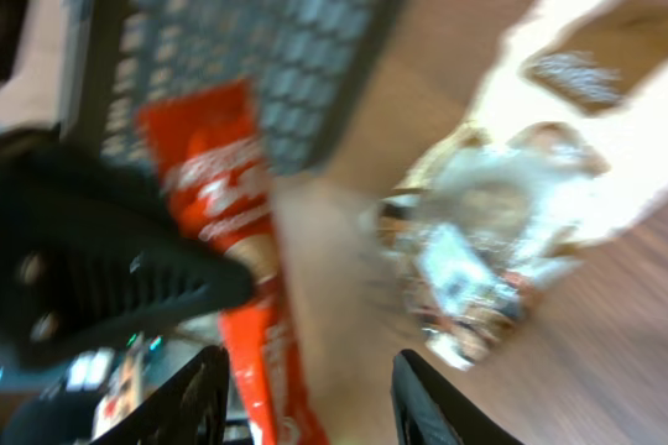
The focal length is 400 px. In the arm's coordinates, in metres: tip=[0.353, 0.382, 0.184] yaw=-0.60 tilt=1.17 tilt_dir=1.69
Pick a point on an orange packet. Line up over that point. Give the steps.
Orange packet: at (199, 127)
Spot straight below the gripper: (646, 365)
Gap right in the image: about -0.014 m
Gap up in the image: about 0.063 m
Image right, in the arm's axes = (cos(yaw), sin(yaw)) = (cos(-0.60), sin(-0.60)) = (0.825, -0.565)
Image up, in the arm's axes = (-sin(yaw), cos(yaw)) = (0.565, 0.825)
Move = gap right * image right + gap up * image up = -0.014 * (0.825, -0.565) + 0.063 * (0.565, 0.825) = (0.024, 0.060) m
New position = tip + move = (0.353, 0.382) + (0.024, 0.060) = (0.377, 0.442) m
Length of the move = sqrt(0.024^2 + 0.060^2) = 0.065 m
Lined up before moving (within 0.02 m)? 0.065 >= 0.02, so no
